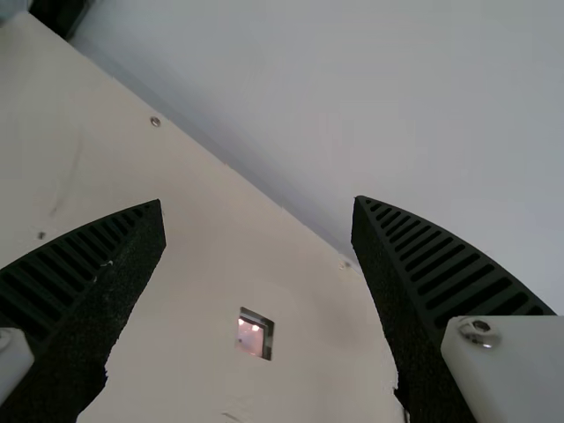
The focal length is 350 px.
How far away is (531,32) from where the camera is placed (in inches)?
16.31

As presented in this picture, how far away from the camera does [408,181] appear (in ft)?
1.933

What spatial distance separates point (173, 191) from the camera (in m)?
0.448

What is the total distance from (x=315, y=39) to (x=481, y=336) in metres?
0.423

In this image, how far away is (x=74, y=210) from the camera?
0.344 m

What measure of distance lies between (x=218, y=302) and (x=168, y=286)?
7.0 centimetres

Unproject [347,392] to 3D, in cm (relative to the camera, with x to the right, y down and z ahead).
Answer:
(10.5, 30.0, 54.8)

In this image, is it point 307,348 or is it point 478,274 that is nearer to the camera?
point 478,274

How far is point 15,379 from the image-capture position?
62mm

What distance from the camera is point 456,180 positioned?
0.578 meters

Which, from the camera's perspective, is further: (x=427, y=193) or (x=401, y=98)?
(x=427, y=193)

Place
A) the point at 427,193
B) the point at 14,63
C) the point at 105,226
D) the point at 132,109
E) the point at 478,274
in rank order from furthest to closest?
1. the point at 427,193
2. the point at 132,109
3. the point at 14,63
4. the point at 105,226
5. the point at 478,274

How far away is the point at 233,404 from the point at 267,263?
0.202m

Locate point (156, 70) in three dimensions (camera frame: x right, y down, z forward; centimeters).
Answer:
(-16.9, -18.1, 45.8)

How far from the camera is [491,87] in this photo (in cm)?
46.5

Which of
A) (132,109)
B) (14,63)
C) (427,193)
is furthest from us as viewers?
(427,193)

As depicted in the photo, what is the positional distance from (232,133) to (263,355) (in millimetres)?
323

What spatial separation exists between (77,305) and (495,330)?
9.0 cm

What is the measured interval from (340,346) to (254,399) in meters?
0.217

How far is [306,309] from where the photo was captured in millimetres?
557

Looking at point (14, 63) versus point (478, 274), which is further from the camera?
point (14, 63)

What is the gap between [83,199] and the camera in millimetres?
355

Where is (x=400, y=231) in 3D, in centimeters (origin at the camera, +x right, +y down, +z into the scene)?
(3.7, 0.8, 10.7)
